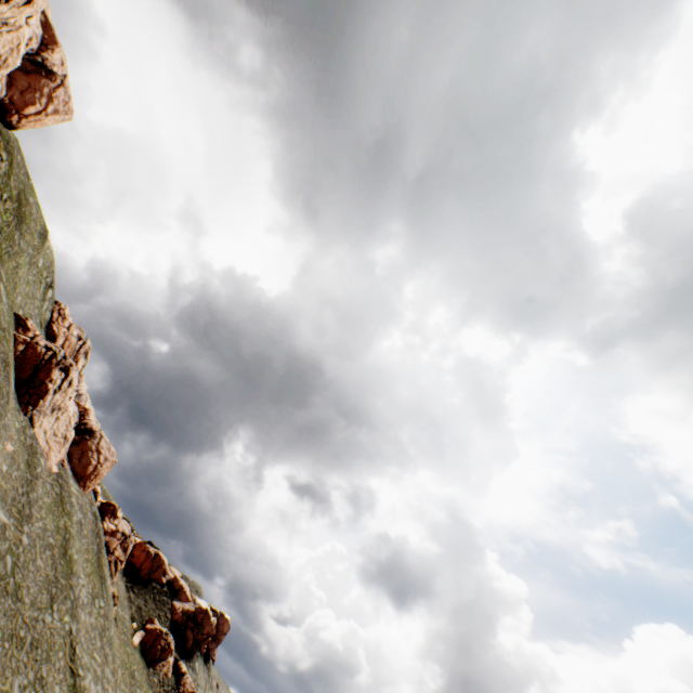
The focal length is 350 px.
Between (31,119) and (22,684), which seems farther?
(31,119)

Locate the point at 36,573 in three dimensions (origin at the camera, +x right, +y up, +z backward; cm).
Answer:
(-2686, -1964, -3000)

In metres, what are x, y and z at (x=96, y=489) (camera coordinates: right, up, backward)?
(-39.10, -22.48, -54.28)

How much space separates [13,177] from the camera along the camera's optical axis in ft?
136

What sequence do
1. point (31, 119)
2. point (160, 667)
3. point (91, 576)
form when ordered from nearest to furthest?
point (91, 576) → point (31, 119) → point (160, 667)

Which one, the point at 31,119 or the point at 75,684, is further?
the point at 31,119

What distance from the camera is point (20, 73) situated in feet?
132

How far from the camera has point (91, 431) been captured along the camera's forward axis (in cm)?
5009

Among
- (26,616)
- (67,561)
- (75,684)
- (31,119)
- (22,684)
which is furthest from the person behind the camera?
(31,119)

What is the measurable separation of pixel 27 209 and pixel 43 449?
1242 inches

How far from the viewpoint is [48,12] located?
4100 cm

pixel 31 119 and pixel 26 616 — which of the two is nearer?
pixel 26 616

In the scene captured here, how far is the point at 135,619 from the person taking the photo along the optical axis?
53.3m

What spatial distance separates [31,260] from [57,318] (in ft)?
53.2

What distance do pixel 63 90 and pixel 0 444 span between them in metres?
44.3

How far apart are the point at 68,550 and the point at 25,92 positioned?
52836 mm

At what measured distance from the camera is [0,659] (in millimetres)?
23031

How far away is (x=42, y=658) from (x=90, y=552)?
15874 millimetres

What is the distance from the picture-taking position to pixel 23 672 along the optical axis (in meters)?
24.8

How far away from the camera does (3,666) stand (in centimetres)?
2314

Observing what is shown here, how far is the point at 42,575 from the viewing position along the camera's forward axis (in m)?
30.7

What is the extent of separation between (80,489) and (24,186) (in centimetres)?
4042

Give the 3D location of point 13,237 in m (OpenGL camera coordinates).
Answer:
(-39.28, 12.84, -40.88)
